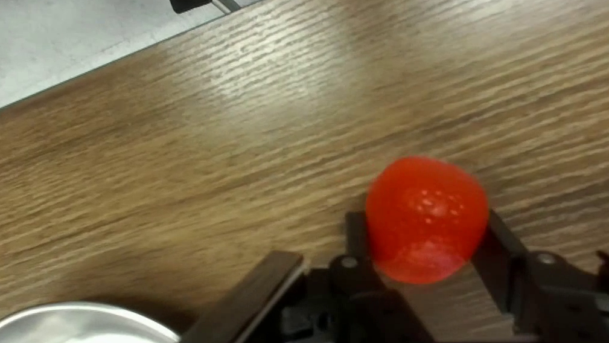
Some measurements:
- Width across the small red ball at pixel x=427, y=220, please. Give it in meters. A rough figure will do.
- 0.04 meters
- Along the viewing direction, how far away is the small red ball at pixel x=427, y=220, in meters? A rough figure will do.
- 0.14 meters
